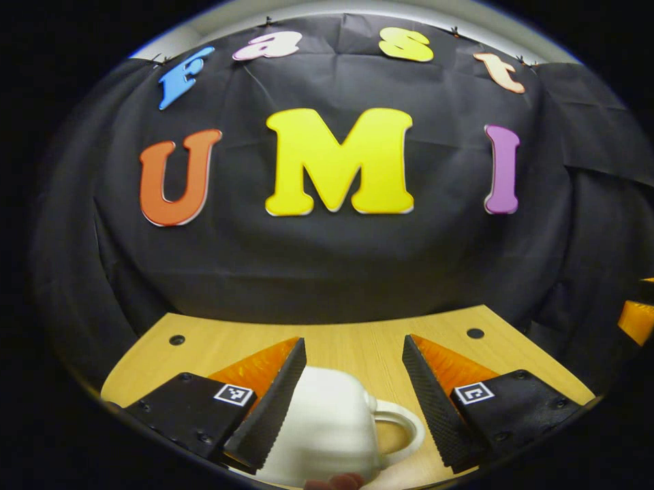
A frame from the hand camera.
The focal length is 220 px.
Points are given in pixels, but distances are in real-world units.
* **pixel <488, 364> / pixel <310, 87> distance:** 0.84 m
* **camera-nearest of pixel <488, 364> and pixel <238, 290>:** Pixel <488, 364>
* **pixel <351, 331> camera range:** 0.50 m
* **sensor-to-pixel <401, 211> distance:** 0.46 m
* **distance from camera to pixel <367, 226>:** 0.47 m
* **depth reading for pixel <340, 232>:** 0.47 m
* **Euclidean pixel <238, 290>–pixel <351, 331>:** 0.31 m
